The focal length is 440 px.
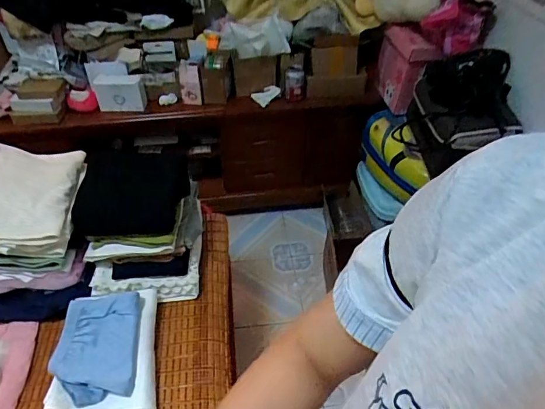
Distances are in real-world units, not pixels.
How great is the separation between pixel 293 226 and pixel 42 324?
3.763 feet

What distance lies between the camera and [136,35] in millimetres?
1540

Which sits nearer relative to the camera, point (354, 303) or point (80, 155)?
point (354, 303)

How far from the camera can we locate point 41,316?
1.03m

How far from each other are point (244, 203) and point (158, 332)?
3.387 ft

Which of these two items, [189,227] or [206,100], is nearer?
[189,227]

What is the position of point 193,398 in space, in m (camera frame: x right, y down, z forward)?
(-0.156, 0.381, 0.866)

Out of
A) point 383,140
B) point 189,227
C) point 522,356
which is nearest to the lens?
point 522,356

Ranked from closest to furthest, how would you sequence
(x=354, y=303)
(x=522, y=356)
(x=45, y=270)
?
(x=522, y=356), (x=354, y=303), (x=45, y=270)

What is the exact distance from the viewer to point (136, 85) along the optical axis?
1.56 m

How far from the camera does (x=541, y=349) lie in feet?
0.62

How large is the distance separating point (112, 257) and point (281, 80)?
904 millimetres

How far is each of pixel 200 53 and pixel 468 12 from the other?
85.5 cm

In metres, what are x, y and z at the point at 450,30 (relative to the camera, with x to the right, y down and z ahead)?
(0.519, -0.506, 1.310)

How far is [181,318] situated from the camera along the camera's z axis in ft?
3.30

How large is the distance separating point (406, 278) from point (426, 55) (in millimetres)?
1329

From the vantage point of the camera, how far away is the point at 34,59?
1.60 metres

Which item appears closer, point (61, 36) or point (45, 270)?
point (45, 270)

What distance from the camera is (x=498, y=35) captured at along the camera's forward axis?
1.25 meters

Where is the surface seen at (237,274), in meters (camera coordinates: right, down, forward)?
(-0.140, 0.274, 1.741)

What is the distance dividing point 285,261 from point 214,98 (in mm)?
701

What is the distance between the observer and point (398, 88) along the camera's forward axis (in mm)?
1521

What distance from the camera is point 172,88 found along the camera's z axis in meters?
1.59
